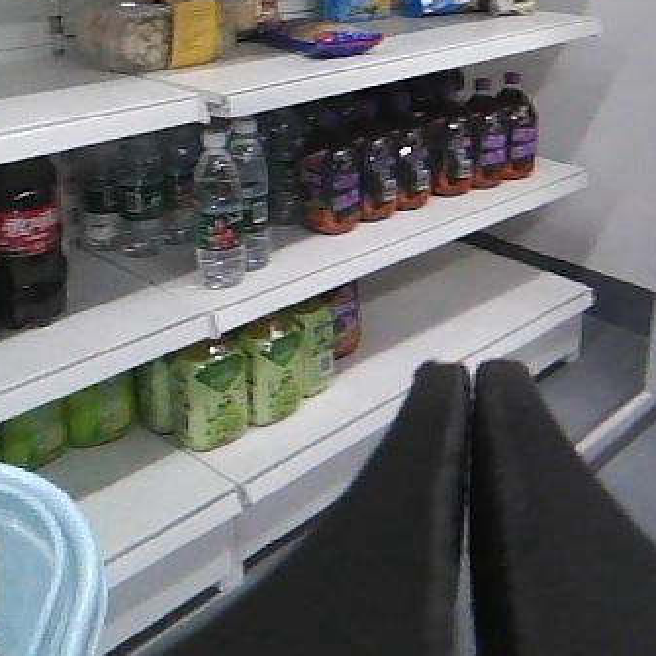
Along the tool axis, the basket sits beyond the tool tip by 0.171 m.
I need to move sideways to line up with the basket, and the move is 0.161 m left.
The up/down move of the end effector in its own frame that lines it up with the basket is 0.188 m down.
